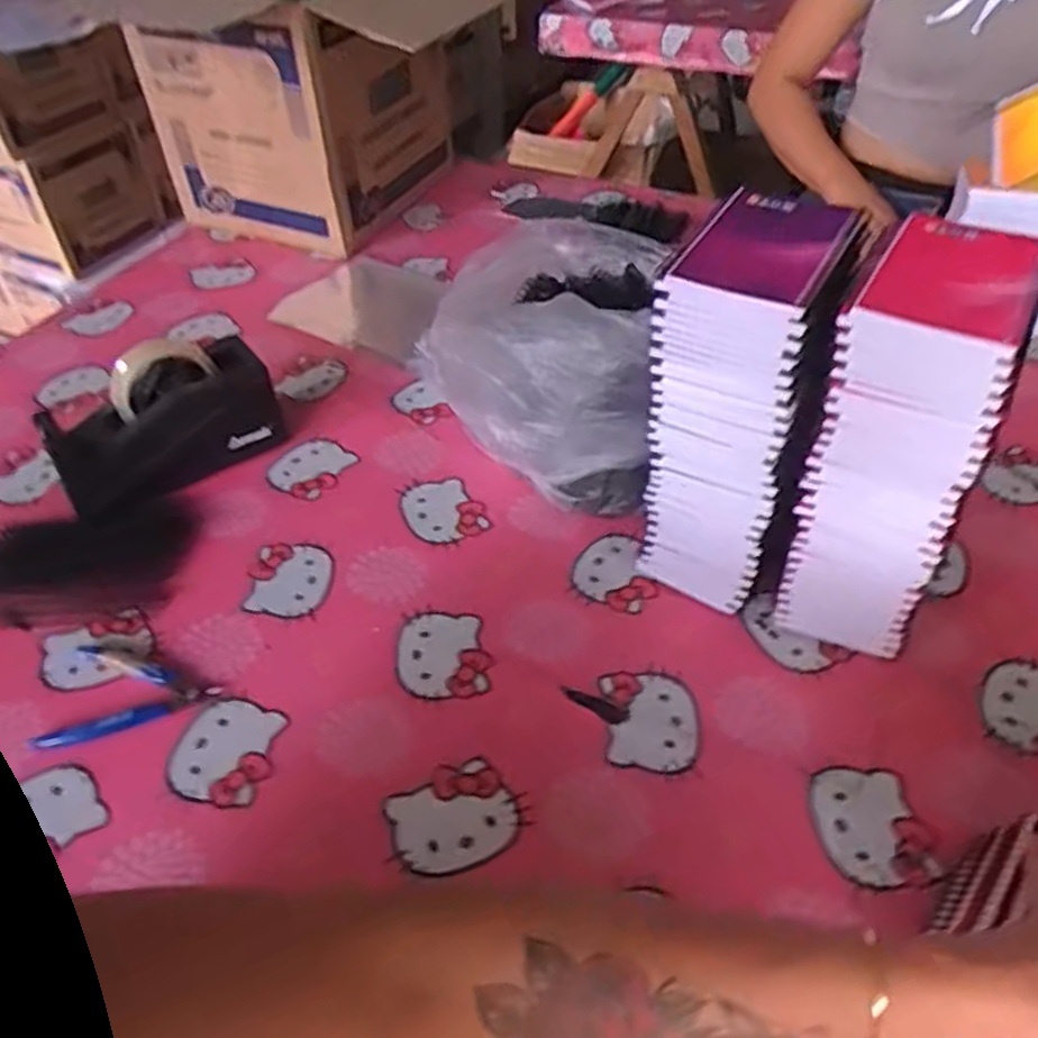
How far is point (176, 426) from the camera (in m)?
0.693
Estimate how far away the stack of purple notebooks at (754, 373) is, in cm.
58.1
